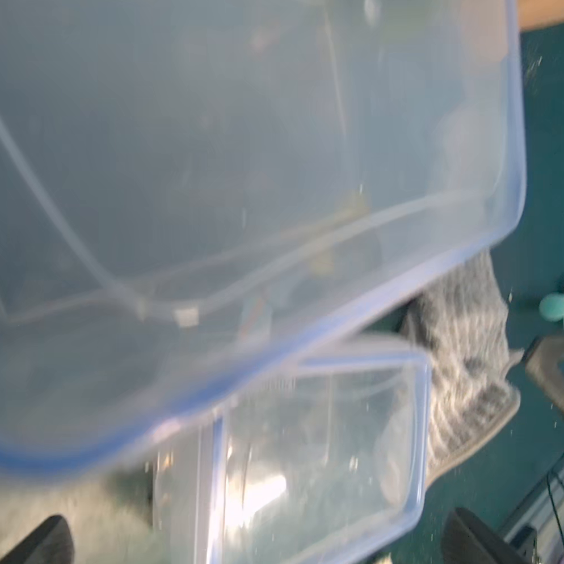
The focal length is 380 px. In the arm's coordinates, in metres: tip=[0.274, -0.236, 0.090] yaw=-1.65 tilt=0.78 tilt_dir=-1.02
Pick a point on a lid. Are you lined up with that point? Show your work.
Lid: pixel (100, 167)
Going straight down, the gripper lands at: (191, 465)
Gap right in the image ≈ -0.013 m
Gap up in the image ≈ 0.094 m
Image right, in the arm's axes = (cos(yaw), sin(yaw)) = (cos(-1.65), sin(-1.65)) = (-0.079, -0.997)
Image up, in the arm's axes = (-sin(yaw), cos(yaw)) = (0.997, -0.079)
Move = gap right × image right + gap up × image up = -0.013 × (-0.079, -0.997) + 0.094 × (0.997, -0.079) = (0.095, 0.006) m
Target = tip + move = (0.274, -0.236) + (0.095, 0.006) = (0.369, -0.230) m
Length of the move = √(0.095² + 0.006²) = 0.095 m
Lined up (within 0.02 m)? 0.095 ≥ 0.02, so no
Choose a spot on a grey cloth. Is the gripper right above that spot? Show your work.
Grey cloth: pixel (456, 319)
Going straight down, the gripper lands at: (191, 465)
Gap right in the image ≈ 0.248 m
Gap up in the image ≈ 0.027 m
Image right, in the arm's axes = (cos(yaw), sin(yaw)) = (cos(-1.65), sin(-1.65)) = (-0.079, -0.997)
Image up, in the arm's axes = (-sin(yaw), cos(yaw)) = (0.997, -0.079)
Move = gap right × image right + gap up × image up = 0.248 × (-0.079, -0.997) + 0.027 × (0.997, -0.079) = (0.007, -0.249) m
Target = tip + move = (0.274, -0.236) + (0.007, -0.249) = (0.281, -0.485) m
Length of the move = √(0.007² + (-0.249)²) = 0.249 m
Lined up (within 0.02 m)? 0.249 ≥ 0.02, so no
